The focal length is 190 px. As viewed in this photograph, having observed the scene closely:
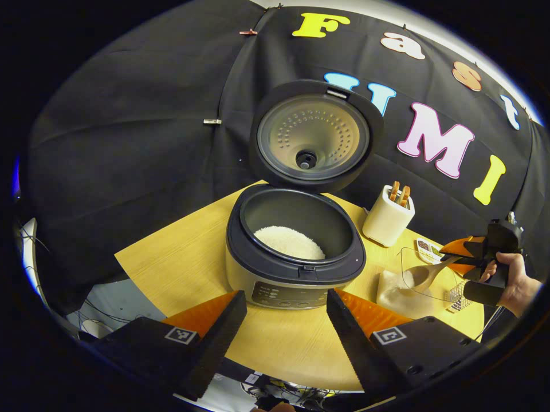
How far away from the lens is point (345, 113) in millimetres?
244

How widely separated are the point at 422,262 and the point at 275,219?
544mm

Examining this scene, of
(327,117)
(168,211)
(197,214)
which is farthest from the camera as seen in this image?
(168,211)

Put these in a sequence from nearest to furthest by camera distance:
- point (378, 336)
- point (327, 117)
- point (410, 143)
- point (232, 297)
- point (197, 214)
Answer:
1. point (378, 336)
2. point (232, 297)
3. point (327, 117)
4. point (197, 214)
5. point (410, 143)

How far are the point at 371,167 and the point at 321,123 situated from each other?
0.560 metres

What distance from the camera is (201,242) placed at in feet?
1.304

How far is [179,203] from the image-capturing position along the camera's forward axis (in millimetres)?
903

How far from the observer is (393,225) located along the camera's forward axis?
0.468 metres

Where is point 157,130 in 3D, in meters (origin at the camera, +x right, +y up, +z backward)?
(-0.506, 0.366, -0.597)

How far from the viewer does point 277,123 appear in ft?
0.926

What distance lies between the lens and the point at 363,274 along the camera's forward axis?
1.294 ft

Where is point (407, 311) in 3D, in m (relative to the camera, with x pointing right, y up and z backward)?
(0.275, -0.252, -0.246)

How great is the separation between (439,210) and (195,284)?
3.259 ft

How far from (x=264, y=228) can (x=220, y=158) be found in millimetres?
718

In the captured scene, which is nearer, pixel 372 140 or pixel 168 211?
pixel 372 140

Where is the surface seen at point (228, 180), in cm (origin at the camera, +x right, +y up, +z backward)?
(-26.2, 16.4, -100.5)

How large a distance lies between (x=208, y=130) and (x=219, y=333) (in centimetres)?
99.8

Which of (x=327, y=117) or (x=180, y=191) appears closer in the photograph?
(x=327, y=117)

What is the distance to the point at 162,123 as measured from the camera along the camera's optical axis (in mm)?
603

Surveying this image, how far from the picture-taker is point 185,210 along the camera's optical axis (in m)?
0.967

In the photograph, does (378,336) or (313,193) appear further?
(313,193)

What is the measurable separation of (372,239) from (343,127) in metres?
0.443

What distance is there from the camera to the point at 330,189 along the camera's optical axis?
1.243 ft
